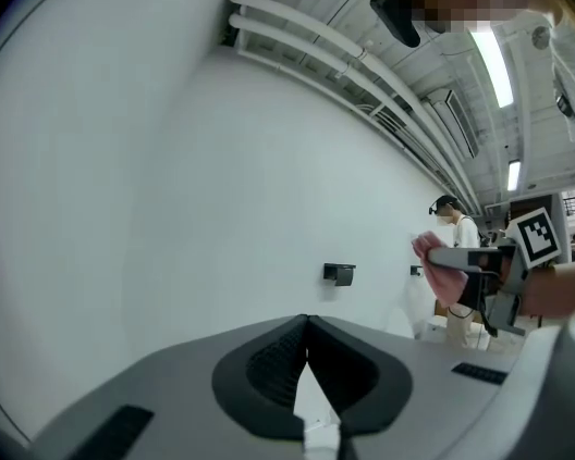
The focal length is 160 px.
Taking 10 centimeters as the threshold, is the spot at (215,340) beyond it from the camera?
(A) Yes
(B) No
(B)

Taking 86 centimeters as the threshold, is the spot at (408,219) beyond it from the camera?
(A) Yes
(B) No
(A)

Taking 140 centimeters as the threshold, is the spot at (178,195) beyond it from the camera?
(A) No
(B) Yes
(A)

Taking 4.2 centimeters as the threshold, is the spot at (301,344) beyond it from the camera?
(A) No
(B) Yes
(B)

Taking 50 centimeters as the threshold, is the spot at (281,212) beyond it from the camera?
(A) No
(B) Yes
(B)

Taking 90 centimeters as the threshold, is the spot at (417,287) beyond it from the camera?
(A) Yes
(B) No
(A)

